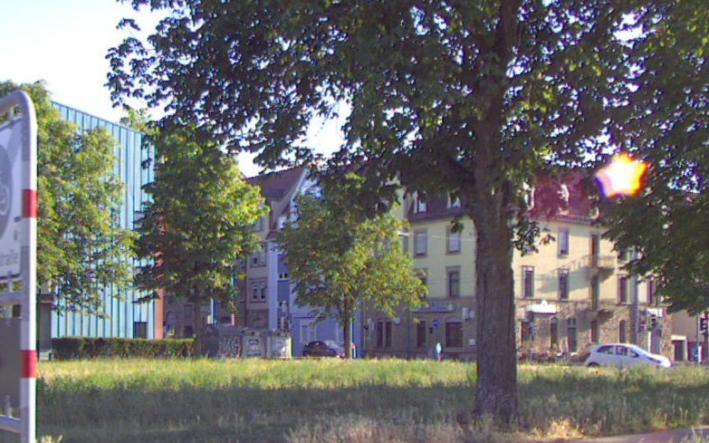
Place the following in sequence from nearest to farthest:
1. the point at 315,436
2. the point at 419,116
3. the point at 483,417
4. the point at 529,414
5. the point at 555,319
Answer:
1. the point at 419,116
2. the point at 315,436
3. the point at 483,417
4. the point at 529,414
5. the point at 555,319

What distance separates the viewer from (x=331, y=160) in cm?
1516

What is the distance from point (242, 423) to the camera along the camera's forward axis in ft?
37.1

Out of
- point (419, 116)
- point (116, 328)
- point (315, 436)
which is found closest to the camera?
point (419, 116)

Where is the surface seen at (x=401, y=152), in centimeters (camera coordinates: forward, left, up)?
(1352, -62, 94)

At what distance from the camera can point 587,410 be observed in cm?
1342

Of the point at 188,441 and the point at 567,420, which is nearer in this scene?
the point at 188,441

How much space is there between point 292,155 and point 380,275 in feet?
91.9

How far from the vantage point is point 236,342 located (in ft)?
134

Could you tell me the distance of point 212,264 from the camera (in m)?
39.0

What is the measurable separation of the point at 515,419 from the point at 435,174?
4.02 m

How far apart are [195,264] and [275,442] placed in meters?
29.5

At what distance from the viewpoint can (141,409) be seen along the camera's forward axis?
12392 millimetres

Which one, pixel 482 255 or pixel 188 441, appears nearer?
pixel 188 441

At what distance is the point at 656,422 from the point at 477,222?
4.19m

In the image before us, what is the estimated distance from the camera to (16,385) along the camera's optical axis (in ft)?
9.80

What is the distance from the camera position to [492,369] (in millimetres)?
12328

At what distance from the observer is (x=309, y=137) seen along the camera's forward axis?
49.8 ft

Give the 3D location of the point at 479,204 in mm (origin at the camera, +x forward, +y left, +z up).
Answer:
(12321, -1574, 191)

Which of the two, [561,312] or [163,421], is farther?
[561,312]

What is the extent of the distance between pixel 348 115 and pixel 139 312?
46318 millimetres

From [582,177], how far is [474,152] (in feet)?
5.85

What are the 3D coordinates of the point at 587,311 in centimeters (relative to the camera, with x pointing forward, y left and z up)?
(8053, -1927, -750)
